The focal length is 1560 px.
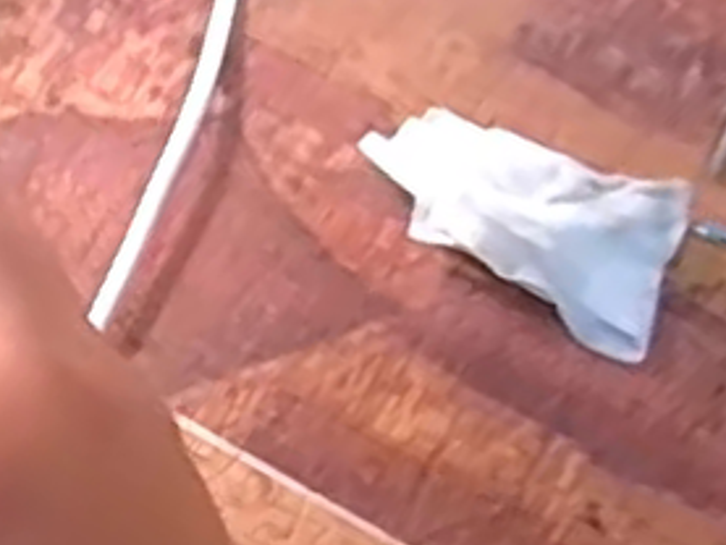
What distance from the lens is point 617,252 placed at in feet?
1.247

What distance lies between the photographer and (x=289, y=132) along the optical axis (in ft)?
1.331

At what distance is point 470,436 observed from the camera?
0.360 m

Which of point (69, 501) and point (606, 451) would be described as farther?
point (606, 451)

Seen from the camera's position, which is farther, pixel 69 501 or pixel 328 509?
pixel 328 509

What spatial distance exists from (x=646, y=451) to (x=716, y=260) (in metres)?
0.060

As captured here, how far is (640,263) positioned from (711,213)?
0.111 feet

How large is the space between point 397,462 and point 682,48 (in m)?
0.157

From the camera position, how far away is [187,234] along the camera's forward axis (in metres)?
0.381

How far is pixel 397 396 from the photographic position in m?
0.364

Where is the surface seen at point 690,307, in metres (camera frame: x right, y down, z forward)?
(0.078, 0.009, 0.391)

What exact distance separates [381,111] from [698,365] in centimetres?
10.4

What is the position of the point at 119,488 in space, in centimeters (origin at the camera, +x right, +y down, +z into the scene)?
(-3.1, 2.8, 19.8)

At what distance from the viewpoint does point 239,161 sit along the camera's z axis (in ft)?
1.305

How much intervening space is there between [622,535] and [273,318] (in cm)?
9.3

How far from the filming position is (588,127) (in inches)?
16.60

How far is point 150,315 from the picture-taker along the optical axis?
0.367m

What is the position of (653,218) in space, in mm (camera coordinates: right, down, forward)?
(69, -13, 388)

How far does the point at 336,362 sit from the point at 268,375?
0.65 inches

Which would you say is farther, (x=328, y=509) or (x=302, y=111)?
(x=302, y=111)

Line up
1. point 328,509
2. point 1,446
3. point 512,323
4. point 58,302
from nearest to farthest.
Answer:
point 1,446 < point 58,302 < point 328,509 < point 512,323

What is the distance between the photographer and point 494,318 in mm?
380

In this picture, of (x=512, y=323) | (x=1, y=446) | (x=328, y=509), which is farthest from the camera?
(x=512, y=323)
